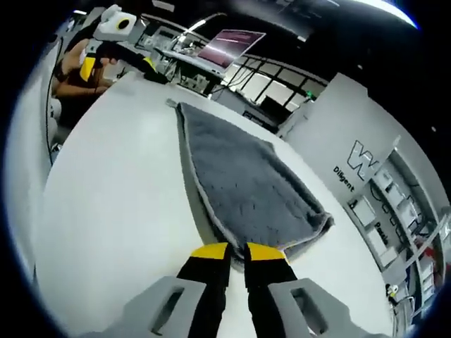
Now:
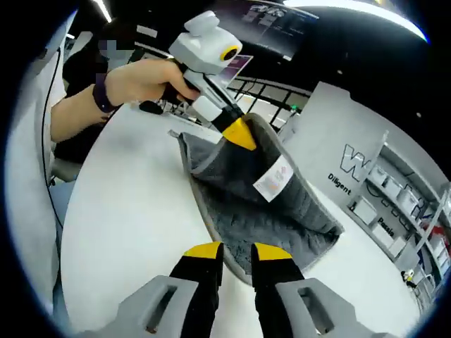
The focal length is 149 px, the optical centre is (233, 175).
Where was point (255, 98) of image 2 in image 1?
[271, 79]
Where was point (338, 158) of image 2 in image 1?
[346, 152]
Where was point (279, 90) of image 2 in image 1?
[296, 75]
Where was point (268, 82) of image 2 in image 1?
[284, 64]
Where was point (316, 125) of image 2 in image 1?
[329, 116]
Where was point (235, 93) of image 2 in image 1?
[251, 72]
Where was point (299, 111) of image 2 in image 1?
[314, 99]
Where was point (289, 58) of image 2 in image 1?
[304, 40]
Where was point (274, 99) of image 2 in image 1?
[290, 83]
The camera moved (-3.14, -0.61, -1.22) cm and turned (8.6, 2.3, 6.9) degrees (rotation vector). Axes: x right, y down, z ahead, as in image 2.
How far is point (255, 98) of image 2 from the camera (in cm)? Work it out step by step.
Same point in image 1: (271, 79)
Lens distortion: too large to triangulate
Depth ≈ 444.6 cm
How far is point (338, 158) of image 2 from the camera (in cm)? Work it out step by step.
Same point in image 1: (346, 152)
Lens distortion: too large to triangulate
Depth ≈ 222.0 cm
